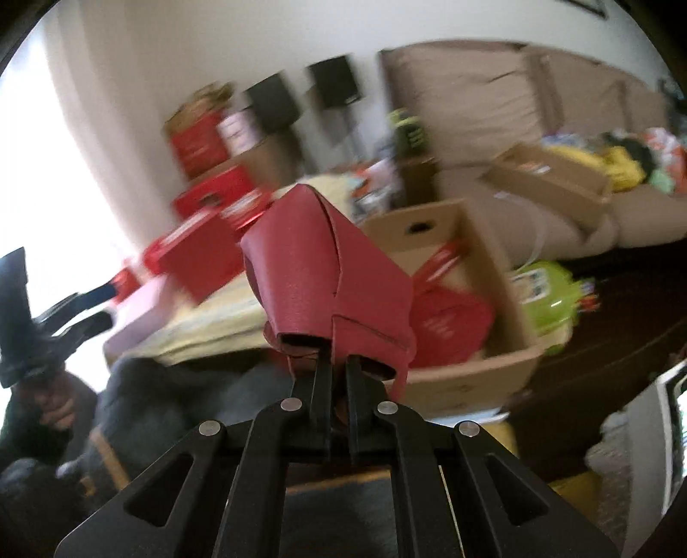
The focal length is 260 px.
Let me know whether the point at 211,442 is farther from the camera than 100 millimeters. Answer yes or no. No.
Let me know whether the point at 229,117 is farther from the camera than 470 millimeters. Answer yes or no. Yes.
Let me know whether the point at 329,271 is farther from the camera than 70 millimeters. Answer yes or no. Yes.
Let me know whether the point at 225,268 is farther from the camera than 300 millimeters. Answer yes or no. Yes.
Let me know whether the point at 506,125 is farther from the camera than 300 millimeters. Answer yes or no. Yes.
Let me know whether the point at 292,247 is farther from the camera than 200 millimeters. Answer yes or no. No.
